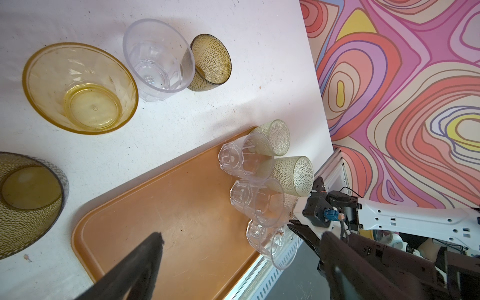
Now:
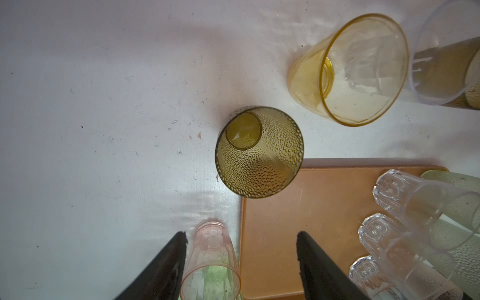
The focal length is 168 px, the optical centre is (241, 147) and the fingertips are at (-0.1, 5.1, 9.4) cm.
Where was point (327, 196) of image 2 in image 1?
[184, 193]
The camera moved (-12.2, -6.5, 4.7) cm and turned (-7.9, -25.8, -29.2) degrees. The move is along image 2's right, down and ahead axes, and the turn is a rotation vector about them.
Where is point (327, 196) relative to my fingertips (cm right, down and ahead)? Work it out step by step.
Same point in image 1: (184, 193)
Lens distortion: small
Without the rotation = (184, 193) rotated by (7.9, 25.8, 29.2) degrees = (251, 155)
Disparity in x = 251 - 327 = -76 px
Pixels from centre = 251 - 241 = 10 px
Depth = (focal length * move right - pixels from centre * move ahead) / disparity = (168 * (-12.2) - 10 * 4.7) / (-76) = (-2049.6 - 47) / (-76) = -2096.6 / (-76) = 27.6 cm
Right of the camera ≈ 14.1 cm
Down from the camera ≈ 7.5 cm
Offset = (right, down, depth) - fingertips = (14.1, 7.5, 27.6) - (-0.1, 5.1, 9.4) = (14.2, 2.4, 18.2) cm
If I closed now, would that point be between the fingertips? no
